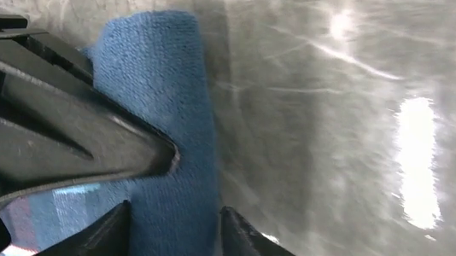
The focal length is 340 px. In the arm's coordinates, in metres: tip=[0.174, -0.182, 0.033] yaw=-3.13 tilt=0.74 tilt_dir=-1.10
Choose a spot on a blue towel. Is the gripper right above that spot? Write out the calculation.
Blue towel: pixel (148, 59)
Spot straight below the gripper: (176, 212)
Offset right in the picture ≈ -0.003 m
Offset up in the picture ≈ 0.064 m
Picture right, in the arm's axes = (cos(yaw), sin(yaw)) = (cos(-3.13), sin(-3.13)) = (-1.000, -0.012)
Picture up, in the arm's axes = (-sin(yaw), cos(yaw)) = (0.012, -1.000)
Move = offset right · picture right + offset up · picture up = -0.003 · (-1.000, -0.012) + 0.064 · (0.012, -1.000) = (0.004, -0.064) m
Goal = tip + move = (0.174, -0.182) + (0.004, -0.064) = (0.178, -0.246) m
Distance to move = √(0.004² + (-0.064)²) = 0.064 m
Lined up (within 0.02 m)? 0.064 ≥ 0.02, so no
